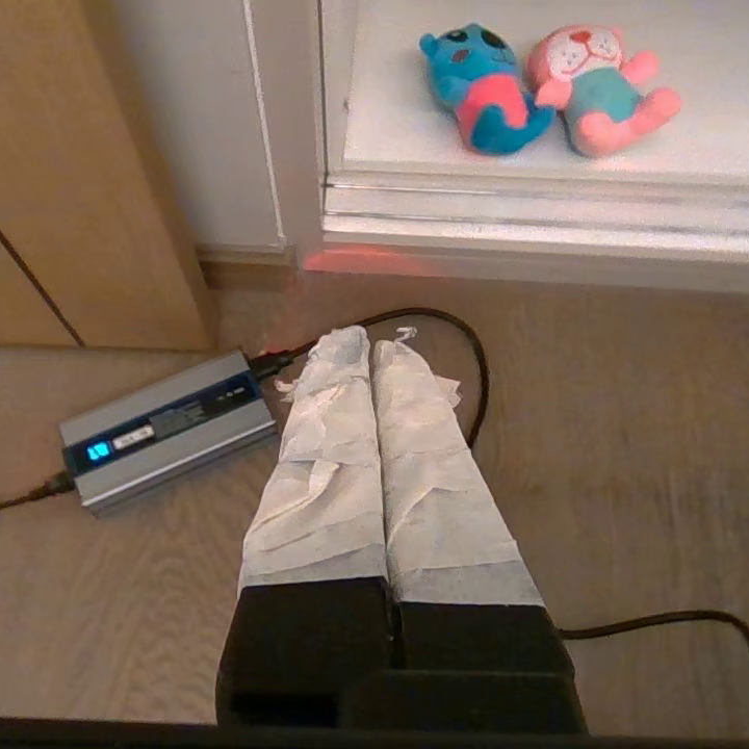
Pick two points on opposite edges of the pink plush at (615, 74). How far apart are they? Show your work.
Actual size ≈ 11.8 cm
Edges: (558, 108), (652, 53)
Size in the image = sqrt((652 - 558)^2 + (108 - 53)^2) = 109 px
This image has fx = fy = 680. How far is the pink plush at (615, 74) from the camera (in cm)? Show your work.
Distance = focal length * actual size / size in the image = 680 * 11.8 / 109 = 73.6 cm
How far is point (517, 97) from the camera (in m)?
0.744
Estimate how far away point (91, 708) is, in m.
0.636
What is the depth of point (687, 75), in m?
0.822
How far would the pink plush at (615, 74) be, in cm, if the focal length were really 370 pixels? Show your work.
Distance = focal length * actual size / size in the image = 370 * 11.8 / 109 = 40.1 cm
